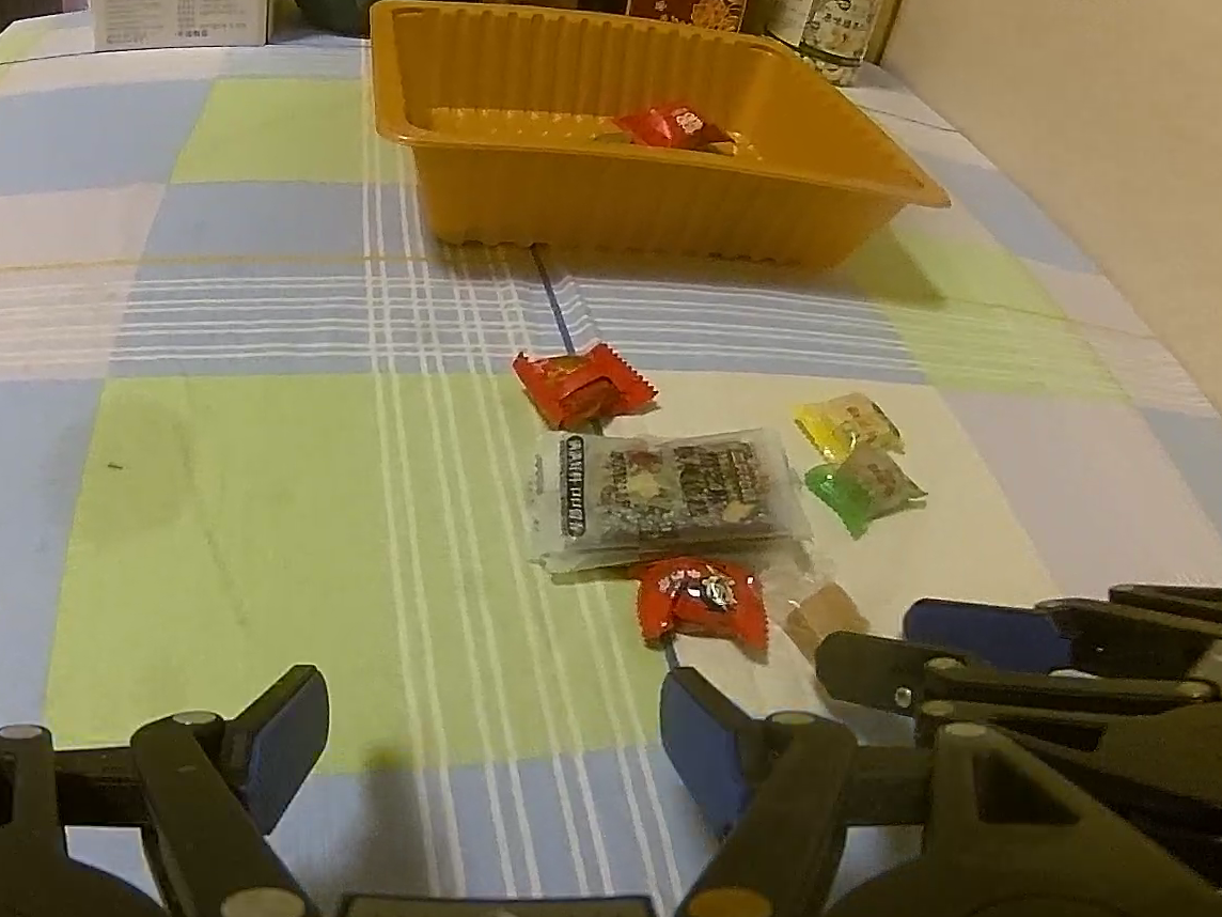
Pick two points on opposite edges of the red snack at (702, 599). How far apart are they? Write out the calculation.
Actual span ≈ 2.2 cm
Endpoints: (700, 634), (705, 559)
Span in pixels = sqrt((705 - 700)^2 + (634 - 559)^2) = 75 px
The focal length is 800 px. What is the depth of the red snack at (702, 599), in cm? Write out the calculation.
Distance from the camera = focal length * actual span / span in pixels = 800 * 2.2 / 75 = 23.5 cm
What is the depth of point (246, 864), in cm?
6.7
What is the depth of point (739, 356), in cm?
31.8
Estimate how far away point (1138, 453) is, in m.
0.324
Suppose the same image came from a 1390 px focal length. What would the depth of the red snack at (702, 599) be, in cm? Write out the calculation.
Distance from the camera = focal length * actual span / span in pixels = 1390 * 2.2 / 75 = 40.8 cm
